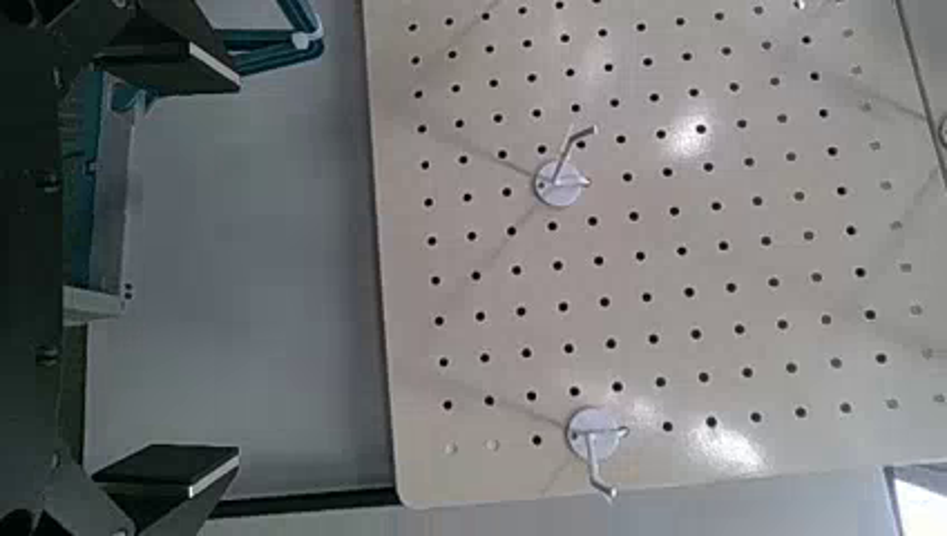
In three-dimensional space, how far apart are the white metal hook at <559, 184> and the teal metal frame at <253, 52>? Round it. 21 cm
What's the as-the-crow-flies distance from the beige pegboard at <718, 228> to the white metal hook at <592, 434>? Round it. 17 cm
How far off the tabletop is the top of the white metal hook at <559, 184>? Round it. 7 cm
